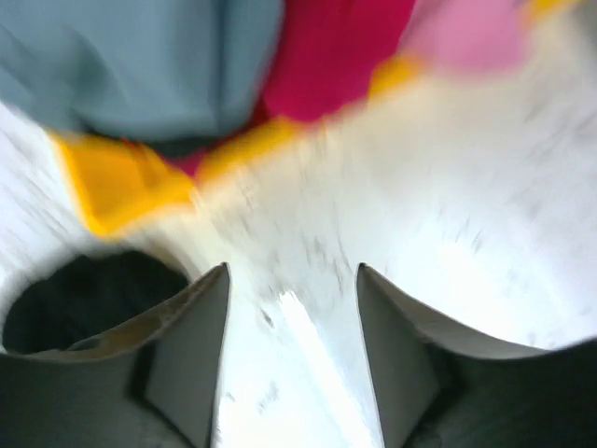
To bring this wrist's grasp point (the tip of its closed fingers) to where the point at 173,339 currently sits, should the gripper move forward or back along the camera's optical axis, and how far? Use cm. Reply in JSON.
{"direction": "back", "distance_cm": 6.6}

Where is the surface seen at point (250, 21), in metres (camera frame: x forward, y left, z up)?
(0.147, 0.019, 0.083)

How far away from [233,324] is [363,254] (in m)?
0.123

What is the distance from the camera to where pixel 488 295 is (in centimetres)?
24.3

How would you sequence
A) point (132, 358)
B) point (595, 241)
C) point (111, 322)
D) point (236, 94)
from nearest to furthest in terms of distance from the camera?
point (132, 358) → point (236, 94) → point (595, 241) → point (111, 322)

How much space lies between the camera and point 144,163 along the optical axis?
309mm

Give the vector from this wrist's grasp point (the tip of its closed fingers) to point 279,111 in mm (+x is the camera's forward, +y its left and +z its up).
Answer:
(26, 6, 75)

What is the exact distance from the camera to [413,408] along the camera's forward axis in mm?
79

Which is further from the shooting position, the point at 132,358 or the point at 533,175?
the point at 533,175

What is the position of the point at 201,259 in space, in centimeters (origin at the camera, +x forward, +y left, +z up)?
(30.6, 8.0, -2.9)

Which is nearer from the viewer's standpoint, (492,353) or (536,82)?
(492,353)

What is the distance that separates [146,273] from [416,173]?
0.752 feet

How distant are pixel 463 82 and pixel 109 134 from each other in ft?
0.729

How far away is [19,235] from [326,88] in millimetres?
363

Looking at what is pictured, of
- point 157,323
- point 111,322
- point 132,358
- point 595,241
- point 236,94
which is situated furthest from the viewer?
point 111,322

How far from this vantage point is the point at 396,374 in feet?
0.304

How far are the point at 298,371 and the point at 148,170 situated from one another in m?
0.207

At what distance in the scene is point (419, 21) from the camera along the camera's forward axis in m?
0.234

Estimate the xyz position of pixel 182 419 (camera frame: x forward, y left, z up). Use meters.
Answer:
(0.089, 0.028, -0.048)

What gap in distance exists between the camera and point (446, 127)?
244 mm

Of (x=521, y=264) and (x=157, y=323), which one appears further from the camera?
(x=521, y=264)

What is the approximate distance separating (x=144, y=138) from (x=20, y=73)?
2.64 inches

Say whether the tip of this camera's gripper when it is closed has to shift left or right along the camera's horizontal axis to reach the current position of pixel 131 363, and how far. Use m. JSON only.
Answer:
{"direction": "left", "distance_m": 0.027}

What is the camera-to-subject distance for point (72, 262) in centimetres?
34.6

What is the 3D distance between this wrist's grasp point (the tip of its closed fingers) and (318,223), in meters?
0.128

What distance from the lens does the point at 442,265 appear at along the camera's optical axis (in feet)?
0.822

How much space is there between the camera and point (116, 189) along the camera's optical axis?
0.899ft
